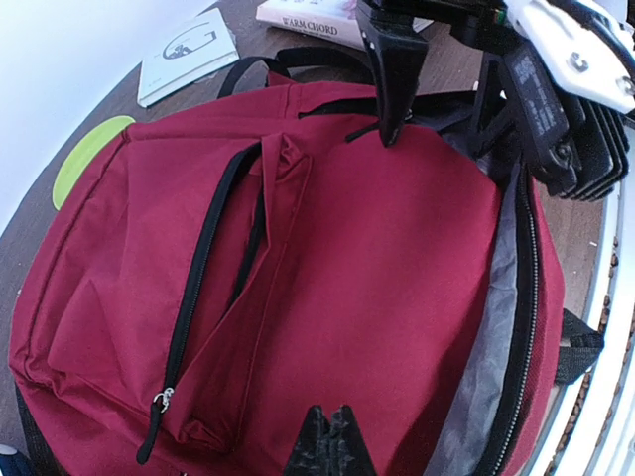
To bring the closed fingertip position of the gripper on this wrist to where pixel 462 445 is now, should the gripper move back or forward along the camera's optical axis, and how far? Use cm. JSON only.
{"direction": "forward", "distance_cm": 2.2}

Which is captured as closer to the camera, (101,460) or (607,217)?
(101,460)

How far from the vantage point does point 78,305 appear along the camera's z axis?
7.26 inches

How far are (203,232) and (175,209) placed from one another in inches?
1.07

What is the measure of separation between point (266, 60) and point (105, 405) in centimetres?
35.4

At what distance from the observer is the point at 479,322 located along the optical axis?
5.71 inches

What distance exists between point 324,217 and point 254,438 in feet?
0.472

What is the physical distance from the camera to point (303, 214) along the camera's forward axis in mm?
231

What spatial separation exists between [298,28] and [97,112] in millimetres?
356

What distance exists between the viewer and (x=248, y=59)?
0.307 meters

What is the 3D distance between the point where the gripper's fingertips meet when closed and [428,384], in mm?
71

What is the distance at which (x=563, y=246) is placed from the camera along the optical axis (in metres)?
0.207

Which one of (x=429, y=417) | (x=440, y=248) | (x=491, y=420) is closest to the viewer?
(x=491, y=420)

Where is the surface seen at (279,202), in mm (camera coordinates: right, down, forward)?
(-34, -33, 237)

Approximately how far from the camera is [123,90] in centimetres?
44.5

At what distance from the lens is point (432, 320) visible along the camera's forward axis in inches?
6.00

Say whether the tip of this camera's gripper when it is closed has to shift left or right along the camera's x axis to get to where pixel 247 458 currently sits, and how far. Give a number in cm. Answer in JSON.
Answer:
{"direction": "left", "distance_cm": 4.8}

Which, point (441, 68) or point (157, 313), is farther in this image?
point (441, 68)

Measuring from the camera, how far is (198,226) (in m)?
0.197

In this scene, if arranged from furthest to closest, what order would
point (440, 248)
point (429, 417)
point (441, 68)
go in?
point (441, 68) > point (440, 248) > point (429, 417)

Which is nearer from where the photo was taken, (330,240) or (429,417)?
(429,417)

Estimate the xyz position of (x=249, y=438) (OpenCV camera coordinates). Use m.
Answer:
(-0.046, 0.113, 0.173)

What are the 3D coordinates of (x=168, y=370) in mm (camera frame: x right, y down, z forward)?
(-93, 72, 173)

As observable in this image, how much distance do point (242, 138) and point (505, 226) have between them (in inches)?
8.11

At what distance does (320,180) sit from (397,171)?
6.3 cm

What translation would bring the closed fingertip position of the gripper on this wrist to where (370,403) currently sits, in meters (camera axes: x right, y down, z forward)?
(0.020, 0.023, 0.057)

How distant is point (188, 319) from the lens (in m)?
0.184
